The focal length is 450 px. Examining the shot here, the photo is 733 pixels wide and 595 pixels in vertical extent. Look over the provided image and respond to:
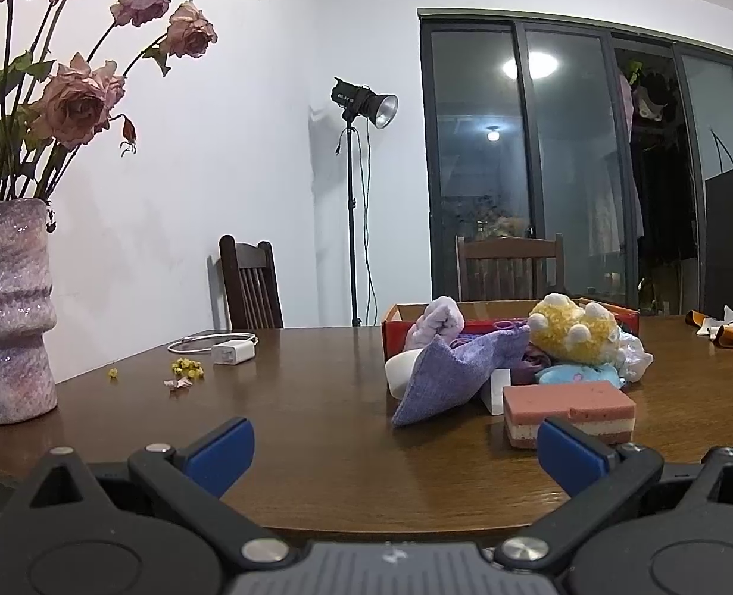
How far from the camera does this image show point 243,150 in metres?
1.313

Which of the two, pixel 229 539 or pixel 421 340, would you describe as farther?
pixel 421 340

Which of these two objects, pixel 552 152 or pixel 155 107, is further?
pixel 552 152

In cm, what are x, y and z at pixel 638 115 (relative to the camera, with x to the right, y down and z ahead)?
(197.1, -137.0, 263.4)

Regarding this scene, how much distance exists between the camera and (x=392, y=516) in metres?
0.230

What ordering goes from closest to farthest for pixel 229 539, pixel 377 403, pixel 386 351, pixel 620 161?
pixel 229 539
pixel 377 403
pixel 386 351
pixel 620 161

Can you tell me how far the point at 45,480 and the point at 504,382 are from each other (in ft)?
1.228

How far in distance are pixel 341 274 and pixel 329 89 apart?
1.002 meters

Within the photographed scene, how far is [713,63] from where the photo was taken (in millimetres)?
1953

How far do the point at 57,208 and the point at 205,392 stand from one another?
37.3cm

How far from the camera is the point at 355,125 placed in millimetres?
2143

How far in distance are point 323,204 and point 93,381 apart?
1803 mm

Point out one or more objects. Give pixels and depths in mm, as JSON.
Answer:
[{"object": "table", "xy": [304, 391], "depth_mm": 487}]

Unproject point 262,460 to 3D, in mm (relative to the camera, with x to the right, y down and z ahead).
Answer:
(-79, 121, 310)

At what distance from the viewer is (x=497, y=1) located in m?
2.052

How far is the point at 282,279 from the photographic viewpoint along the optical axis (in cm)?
172.3

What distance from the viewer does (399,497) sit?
25.1cm

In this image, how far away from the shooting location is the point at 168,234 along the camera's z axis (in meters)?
0.888
